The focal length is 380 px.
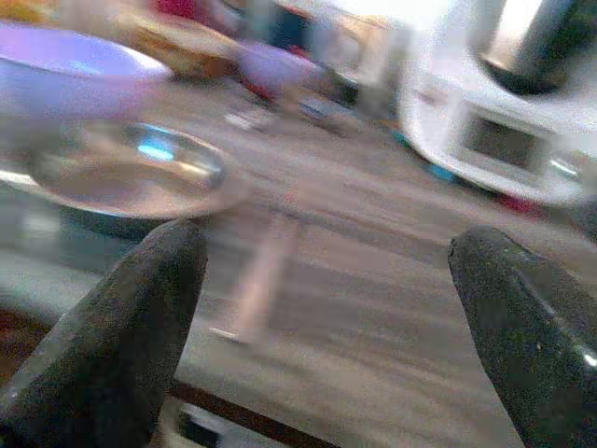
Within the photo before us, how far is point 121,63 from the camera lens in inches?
14.48

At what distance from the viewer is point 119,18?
473mm

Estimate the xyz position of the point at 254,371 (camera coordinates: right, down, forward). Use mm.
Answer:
(-19, 71, 171)

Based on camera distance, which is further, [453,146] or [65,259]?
[453,146]

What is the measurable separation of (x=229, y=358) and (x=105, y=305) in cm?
12.1

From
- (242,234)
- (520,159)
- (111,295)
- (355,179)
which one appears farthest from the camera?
(520,159)

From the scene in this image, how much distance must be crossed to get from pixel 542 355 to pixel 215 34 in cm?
60.4

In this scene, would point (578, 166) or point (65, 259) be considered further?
point (578, 166)

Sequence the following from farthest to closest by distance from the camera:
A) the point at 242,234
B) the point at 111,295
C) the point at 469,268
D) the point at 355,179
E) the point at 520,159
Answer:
the point at 520,159 > the point at 355,179 > the point at 242,234 > the point at 469,268 > the point at 111,295

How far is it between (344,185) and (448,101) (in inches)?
9.47

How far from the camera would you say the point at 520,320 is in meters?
0.070

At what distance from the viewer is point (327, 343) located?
0.193m

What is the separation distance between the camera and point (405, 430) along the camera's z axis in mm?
168

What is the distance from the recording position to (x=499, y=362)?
0.253 feet

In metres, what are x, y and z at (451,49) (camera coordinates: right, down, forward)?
(0.218, -0.237, 0.527)

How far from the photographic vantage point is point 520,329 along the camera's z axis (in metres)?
0.070

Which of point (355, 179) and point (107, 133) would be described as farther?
point (355, 179)

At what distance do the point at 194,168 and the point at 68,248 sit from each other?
0.116 metres

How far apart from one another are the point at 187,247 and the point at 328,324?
13.5cm

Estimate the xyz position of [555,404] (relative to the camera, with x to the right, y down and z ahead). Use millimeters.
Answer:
(43, 31, 62)

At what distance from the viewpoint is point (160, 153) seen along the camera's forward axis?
0.966 ft

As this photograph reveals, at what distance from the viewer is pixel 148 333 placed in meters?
0.067

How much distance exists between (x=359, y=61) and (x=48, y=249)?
0.650 meters
